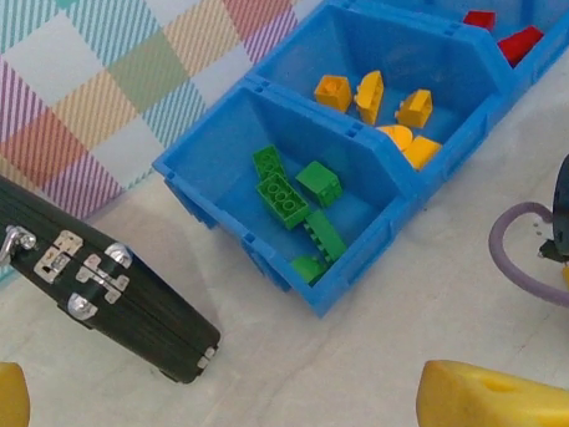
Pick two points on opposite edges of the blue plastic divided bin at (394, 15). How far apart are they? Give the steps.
Physical size ≈ 24.9 cm
Edge pixels: (313, 12), (462, 161)
Size in pixels = √((462 - 313)² + (161 - 12)²) = 211 px
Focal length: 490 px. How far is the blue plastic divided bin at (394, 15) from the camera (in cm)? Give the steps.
Distance from the camera = focal length × physical size / size in pixels = 490 × 24.9 / 211 = 57.8 cm
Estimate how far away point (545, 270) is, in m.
0.44
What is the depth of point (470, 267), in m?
0.47
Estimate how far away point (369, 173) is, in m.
0.49
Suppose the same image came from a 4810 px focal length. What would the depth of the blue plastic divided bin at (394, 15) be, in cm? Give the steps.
Distance from the camera = focal length × physical size / size in pixels = 4810 × 24.9 / 211 = 567.6 cm
